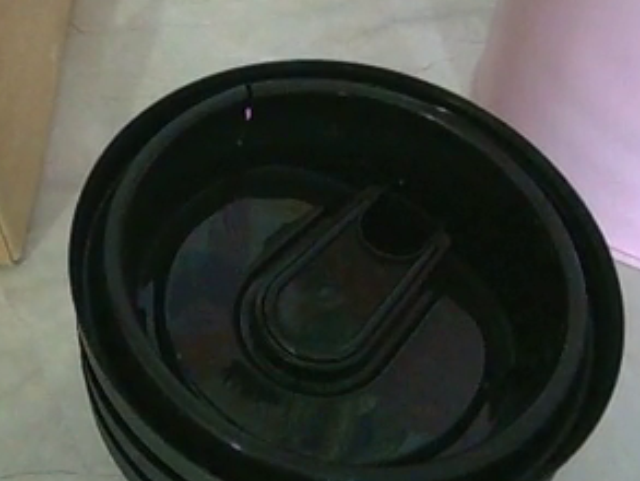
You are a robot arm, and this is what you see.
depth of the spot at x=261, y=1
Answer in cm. 25.7 centimetres.
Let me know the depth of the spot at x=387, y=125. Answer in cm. 16.6 centimetres.
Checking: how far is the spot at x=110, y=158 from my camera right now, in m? 0.146 metres.
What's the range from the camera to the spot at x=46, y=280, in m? 0.192 metres.
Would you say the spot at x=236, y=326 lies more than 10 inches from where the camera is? No.
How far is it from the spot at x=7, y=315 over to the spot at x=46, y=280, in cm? 1.2 centimetres.
